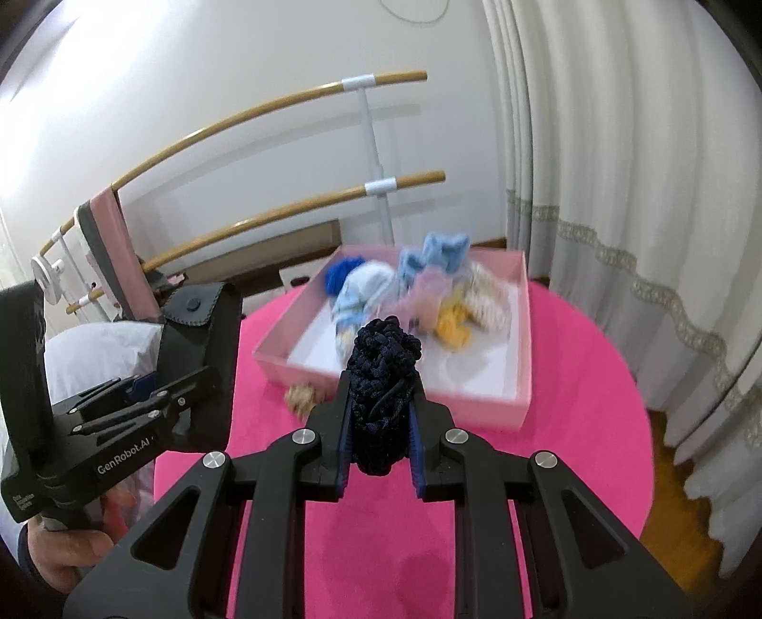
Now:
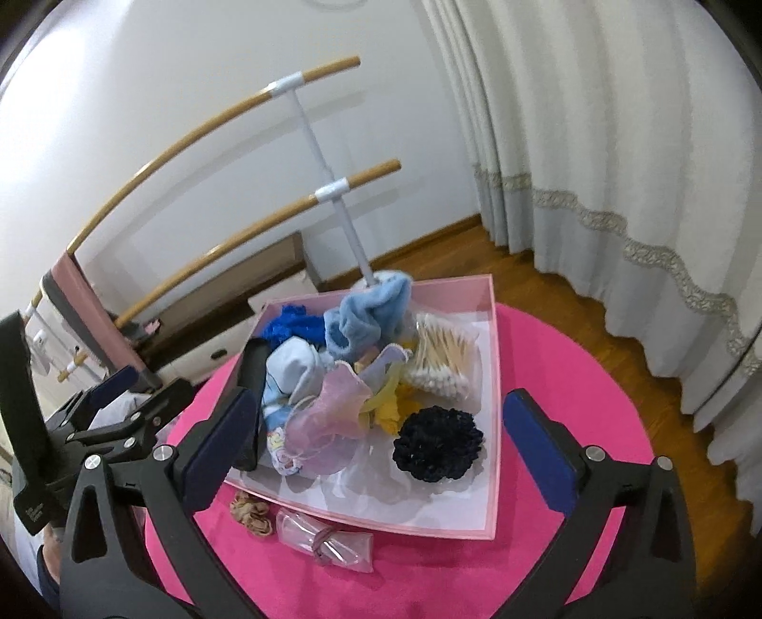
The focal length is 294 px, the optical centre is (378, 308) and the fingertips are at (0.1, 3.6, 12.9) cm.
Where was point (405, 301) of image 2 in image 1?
[465, 252]
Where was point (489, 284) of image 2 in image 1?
[522, 261]
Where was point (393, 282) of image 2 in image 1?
[461, 234]
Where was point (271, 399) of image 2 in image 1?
[346, 305]
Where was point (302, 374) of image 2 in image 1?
[382, 285]
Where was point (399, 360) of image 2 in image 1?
[462, 282]
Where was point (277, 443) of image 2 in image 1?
[348, 338]
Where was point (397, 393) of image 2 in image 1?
[454, 311]
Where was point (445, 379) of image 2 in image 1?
[489, 306]
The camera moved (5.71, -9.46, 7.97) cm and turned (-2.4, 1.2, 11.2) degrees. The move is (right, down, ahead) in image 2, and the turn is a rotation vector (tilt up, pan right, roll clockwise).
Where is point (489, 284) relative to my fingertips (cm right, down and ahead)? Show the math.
Same point in image 1: (522, 261)
Lens distortion: too large to triangulate
Depth by eye ≈ 28.5 cm
Right of the camera ≈ 11.3 cm
Down from the camera ≈ -2.4 cm
From the fingertips = (right, down, depth) - fingertips = (11.3, -2.4, 28.5) - (0.1, 3.6, 12.9) = (11.2, -6.0, 15.6) cm
Is that point where the fingertips would close? no
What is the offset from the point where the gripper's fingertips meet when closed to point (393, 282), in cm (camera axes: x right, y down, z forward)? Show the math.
Same point in image 1: (461, 234)
Lens distortion: small
Without the rotation = (461, 234) rotated by (2.4, -1.2, -11.2) degrees = (438, 207)
Shift in y = 207 - 282 = -75 px
Pixels from centre = 207 - 308 = -101 px
Depth = (focal length · move down - pixels from centre · move ahead) / shift = (294 · (-9.46) - (-101) · 7.97) / (-75) = (-2781.24 - (-804.97)) / (-75) = -1976.27 / (-75) = 26.4 cm
Right of the camera = (x - centre x) · depth / focal length = (393 - 378) · 26.4 / 294 = 1.3 cm
Down from the camera = (y - centre y) · depth / focal length = (282 - 308) · 26.4 / 294 = -2.3 cm
From the fingertips = (right, down, depth) - fingertips = (1.3, -2.3, 26.4) - (0.1, 3.6, 12.9) = (1.2, -5.9, 13.5) cm
Is that point where the fingertips would close? no
